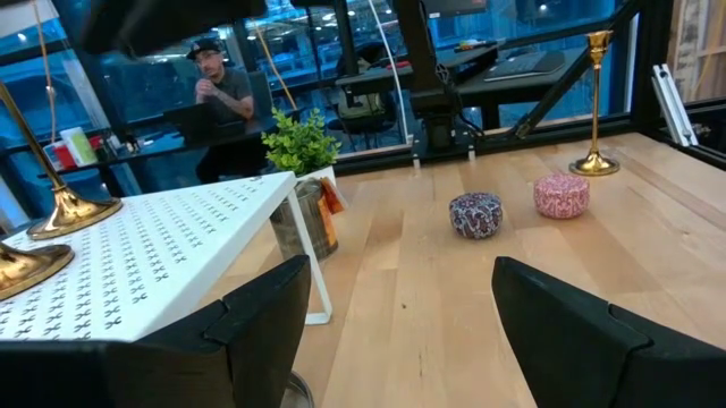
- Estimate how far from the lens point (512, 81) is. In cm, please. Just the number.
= 108.0
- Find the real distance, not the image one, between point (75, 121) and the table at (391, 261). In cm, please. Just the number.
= 451.2
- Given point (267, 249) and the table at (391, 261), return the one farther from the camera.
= point (267, 249)
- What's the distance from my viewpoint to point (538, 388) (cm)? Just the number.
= 8.3
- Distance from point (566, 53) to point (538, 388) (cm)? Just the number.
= 149.5
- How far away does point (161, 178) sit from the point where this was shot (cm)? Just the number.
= 342.4
